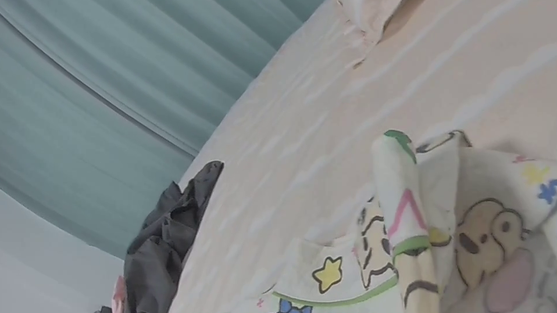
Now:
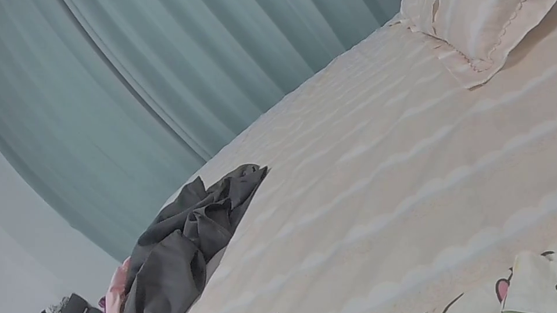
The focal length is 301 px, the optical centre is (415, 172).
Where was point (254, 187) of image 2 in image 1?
[213, 184]
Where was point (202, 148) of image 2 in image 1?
[189, 146]
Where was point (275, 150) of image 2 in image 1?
[232, 145]
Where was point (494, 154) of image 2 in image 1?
[344, 141]
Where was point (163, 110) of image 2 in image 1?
[145, 118]
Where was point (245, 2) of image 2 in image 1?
out of view
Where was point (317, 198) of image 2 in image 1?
[243, 193]
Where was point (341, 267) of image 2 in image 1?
[244, 257]
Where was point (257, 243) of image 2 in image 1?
[208, 238]
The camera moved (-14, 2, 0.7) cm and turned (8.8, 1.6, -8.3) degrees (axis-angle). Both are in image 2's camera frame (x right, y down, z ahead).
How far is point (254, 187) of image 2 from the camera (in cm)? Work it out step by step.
Match in image 1: (213, 184)
Lens distortion: too large to triangulate
Estimated depth ≈ 55.7 cm
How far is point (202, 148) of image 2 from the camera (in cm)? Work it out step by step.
Match in image 1: (189, 146)
Lens distortion: too large to triangulate
Estimated depth ≈ 149.6 cm
